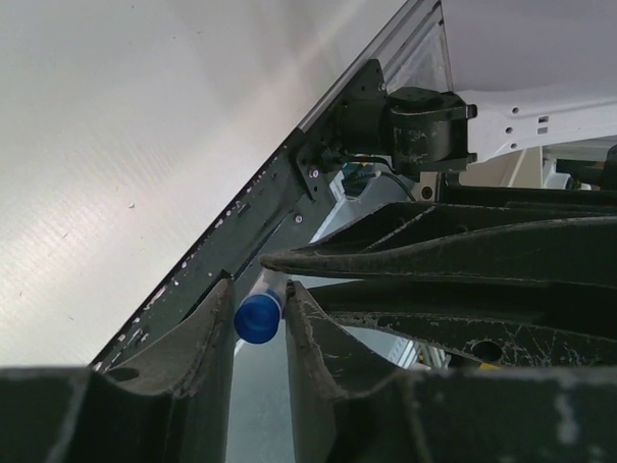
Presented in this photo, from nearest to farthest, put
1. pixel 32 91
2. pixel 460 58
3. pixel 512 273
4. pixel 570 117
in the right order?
pixel 512 273 → pixel 32 91 → pixel 570 117 → pixel 460 58

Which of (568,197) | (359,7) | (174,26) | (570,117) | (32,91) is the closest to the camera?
(568,197)

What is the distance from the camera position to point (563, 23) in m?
0.632

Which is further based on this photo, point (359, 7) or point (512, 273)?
point (359, 7)

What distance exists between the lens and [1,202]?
0.852 feet

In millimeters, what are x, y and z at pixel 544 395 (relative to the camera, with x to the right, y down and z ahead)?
(17, 12, 34)

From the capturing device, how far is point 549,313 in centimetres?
16.0

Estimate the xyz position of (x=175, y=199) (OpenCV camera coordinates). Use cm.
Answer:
(-11.5, -2.8, 36.9)

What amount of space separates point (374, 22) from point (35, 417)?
614 millimetres

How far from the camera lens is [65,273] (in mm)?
302

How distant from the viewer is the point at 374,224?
0.201 m

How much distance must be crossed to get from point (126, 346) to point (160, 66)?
0.753 feet

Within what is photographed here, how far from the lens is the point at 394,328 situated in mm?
163

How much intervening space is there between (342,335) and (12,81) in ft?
0.897

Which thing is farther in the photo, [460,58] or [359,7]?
[460,58]

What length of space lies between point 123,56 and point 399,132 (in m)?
0.269

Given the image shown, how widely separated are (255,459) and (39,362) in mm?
320

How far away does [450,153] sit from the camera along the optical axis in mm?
457

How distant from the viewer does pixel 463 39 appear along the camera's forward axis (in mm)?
717

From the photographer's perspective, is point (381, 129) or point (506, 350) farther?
point (381, 129)

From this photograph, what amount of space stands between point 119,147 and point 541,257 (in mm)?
285

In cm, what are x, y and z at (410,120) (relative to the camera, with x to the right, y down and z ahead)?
(9.8, -10.8, 44.1)

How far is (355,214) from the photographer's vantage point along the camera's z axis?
1.989 feet
